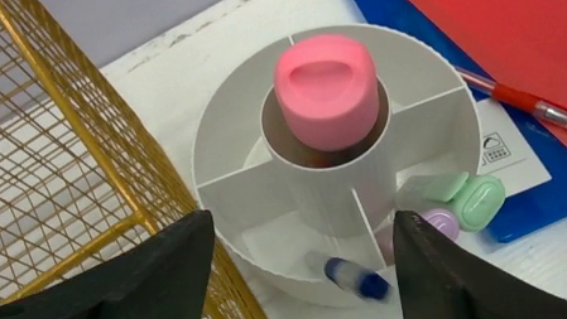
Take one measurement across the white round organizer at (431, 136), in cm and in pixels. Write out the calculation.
Physical size ≈ 15.7 cm
Edges: (248, 261), (414, 41)
Size in the image = √((414 − 248)² + (261 − 41)²) = 276 px
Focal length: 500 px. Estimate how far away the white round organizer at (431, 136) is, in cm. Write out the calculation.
Distance from the camera = focal length × physical size ÷ size in the image = 500 × 15.7 ÷ 276 = 28.4 cm
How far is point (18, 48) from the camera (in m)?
0.170
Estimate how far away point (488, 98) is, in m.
0.339
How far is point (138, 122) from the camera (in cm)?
33.7
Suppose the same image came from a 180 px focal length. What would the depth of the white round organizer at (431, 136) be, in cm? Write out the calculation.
Distance from the camera = focal length × physical size ÷ size in the image = 180 × 15.7 ÷ 276 = 10.2 cm
